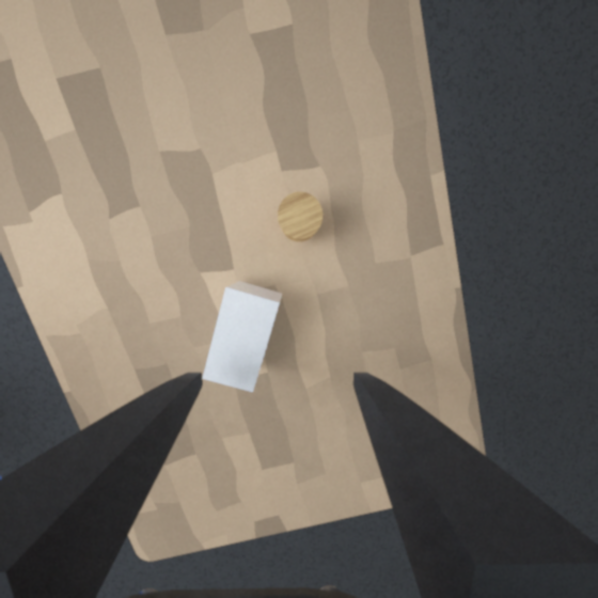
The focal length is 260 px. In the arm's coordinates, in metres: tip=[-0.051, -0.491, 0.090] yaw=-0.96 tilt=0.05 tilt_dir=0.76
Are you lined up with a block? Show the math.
Block: pixel (241, 335)
Spot straight below the gripper: (283, 344)
Error right in the picture: about -0.028 m
Error up in the picture: about 0.022 m
Picture right, in the arm's axes = (cos(yaw), sin(yaw)) = (cos(-0.96), sin(-0.96)) = (0.574, -0.819)
Picture up, in the arm's axes = (-sin(yaw), cos(yaw)) = (0.819, 0.574)
Move = error right * picture right + error up * picture up = -0.028 * (0.574, -0.819) + 0.022 * (0.819, 0.574) = (0.002, 0.036) m
Target = tip + move = (-0.051, -0.491) + (0.002, 0.036) = (-0.049, -0.455) m
Distance to move = sqrt(0.002^2 + 0.036^2) = 0.036 m
Lined up (within 0.02 m)? 0.036 >= 0.02, so no
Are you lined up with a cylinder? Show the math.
Cylinder: pixel (299, 216)
Spot straight below the gripper: (283, 344)
Error right in the picture: about 0.013 m
Error up in the picture: about 0.104 m
Picture right, in the arm's axes = (cos(yaw), sin(yaw)) = (cos(-0.96), sin(-0.96)) = (0.574, -0.819)
Picture up, in the arm's axes = (-sin(yaw), cos(yaw)) = (0.819, 0.574)
Move = error right * picture right + error up * picture up = 0.013 * (0.574, -0.819) + 0.104 * (0.819, 0.574) = (0.093, 0.049) m
Target = tip + move = (-0.051, -0.491) + (0.093, 0.049) = (0.042, -0.442) m
Distance to move = sqrt(0.093^2 + 0.049^2) = 0.105 m
Lined up (within 0.02 m)? 0.105 >= 0.02, so no
